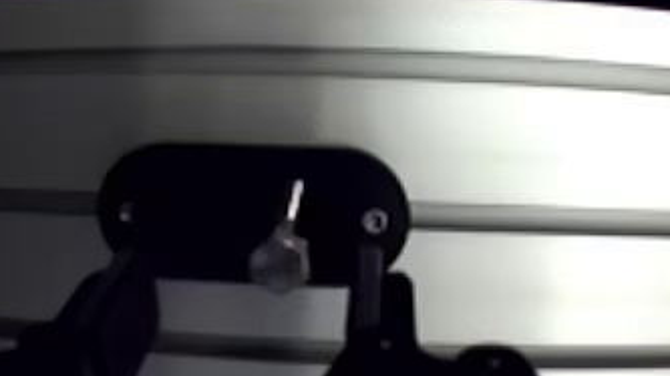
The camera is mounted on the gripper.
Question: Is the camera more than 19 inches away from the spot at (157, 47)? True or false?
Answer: False.

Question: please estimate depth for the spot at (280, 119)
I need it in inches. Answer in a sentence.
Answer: It's roughly 10 inches from the lens.

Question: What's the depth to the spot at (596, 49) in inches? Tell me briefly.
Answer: Depth: 10 inches.

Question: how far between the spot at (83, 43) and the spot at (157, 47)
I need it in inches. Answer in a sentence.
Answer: I'd say 1 inch.

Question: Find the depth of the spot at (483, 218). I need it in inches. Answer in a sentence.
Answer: The depth is 10 inches.

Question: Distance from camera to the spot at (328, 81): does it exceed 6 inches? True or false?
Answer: True.

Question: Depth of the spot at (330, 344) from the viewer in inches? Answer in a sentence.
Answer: The depth is 11 inches.

